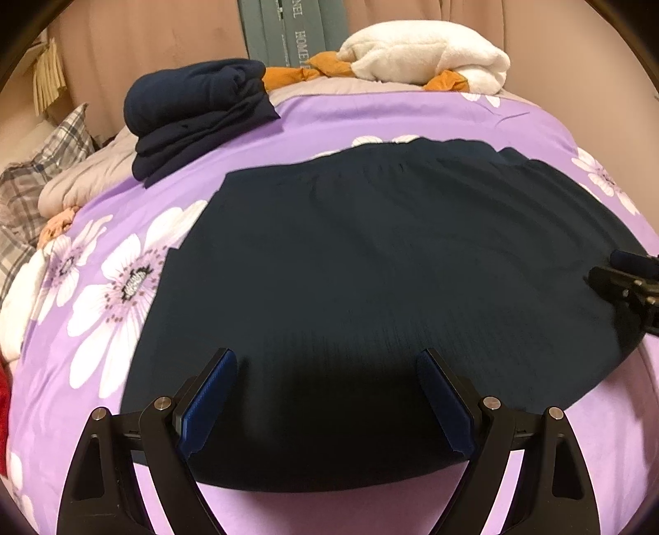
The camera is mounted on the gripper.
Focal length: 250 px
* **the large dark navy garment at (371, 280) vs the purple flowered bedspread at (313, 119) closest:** The large dark navy garment
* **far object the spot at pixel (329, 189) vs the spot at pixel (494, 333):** The spot at pixel (329, 189)
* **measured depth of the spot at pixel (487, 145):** 266 mm
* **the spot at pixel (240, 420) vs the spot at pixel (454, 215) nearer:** The spot at pixel (240, 420)
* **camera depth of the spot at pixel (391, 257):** 167 mm
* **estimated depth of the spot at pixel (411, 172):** 227 mm
